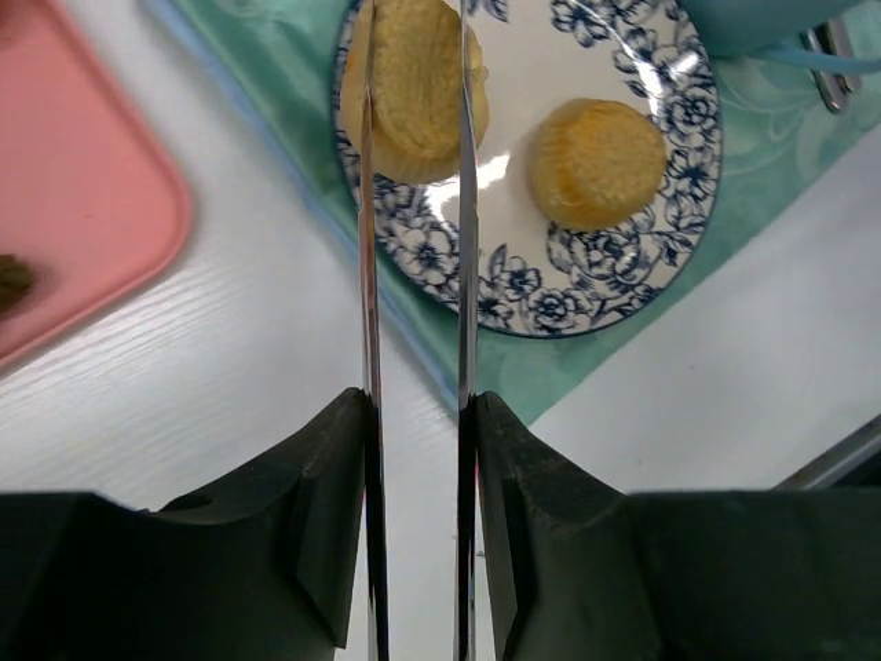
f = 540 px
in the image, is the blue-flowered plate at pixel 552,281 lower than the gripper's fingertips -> No.
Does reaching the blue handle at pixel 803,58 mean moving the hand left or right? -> Right, that's it.
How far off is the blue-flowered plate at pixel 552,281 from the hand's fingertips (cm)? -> It's 15.7cm.
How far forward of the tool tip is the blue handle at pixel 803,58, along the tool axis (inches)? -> I'd say 8.9in.
